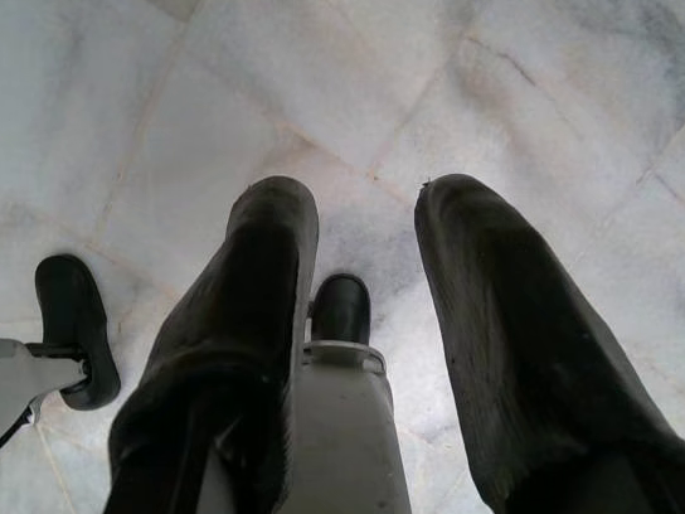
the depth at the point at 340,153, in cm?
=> Estimated at 62.8 cm.
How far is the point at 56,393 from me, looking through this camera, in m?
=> That's 0.669 m.
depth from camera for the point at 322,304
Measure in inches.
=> About 25.0 in from the camera.
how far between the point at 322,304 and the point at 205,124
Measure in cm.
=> Close to 26.3 cm.
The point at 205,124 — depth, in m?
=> 0.623 m from the camera.
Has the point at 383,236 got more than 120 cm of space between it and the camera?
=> no
